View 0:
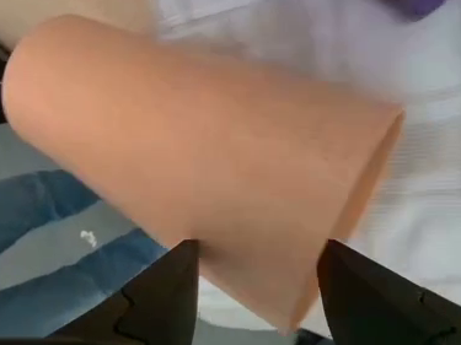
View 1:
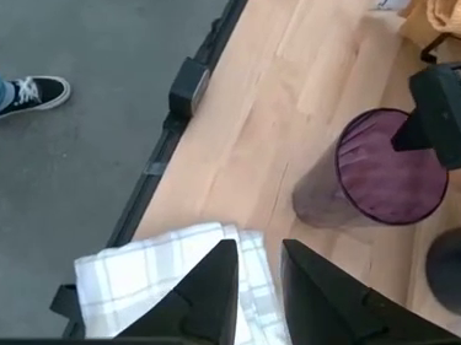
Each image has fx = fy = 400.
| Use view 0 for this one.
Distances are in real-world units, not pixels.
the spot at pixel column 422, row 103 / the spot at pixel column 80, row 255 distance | 1550 mm |
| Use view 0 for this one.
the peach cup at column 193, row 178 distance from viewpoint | 112 mm |
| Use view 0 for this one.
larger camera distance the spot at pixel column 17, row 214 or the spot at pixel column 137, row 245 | the spot at pixel column 137, row 245 |
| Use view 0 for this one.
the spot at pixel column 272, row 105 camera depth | 110 mm |
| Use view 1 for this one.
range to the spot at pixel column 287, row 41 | 487 mm |
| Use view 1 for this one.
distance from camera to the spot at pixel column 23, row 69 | 1298 mm |
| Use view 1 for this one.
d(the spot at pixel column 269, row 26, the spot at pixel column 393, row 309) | 465 mm |
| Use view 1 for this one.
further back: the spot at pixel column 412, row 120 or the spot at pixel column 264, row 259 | the spot at pixel column 264, row 259 |
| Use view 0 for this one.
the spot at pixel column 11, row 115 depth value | 150 mm |
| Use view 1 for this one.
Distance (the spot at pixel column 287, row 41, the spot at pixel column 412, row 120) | 237 mm |
